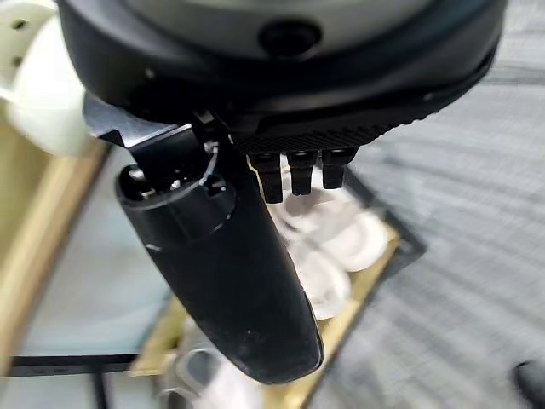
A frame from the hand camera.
Operator: Depth comparison between the spot at 220,279 and the spot at 522,38: which is farther?
Robot: The spot at 522,38
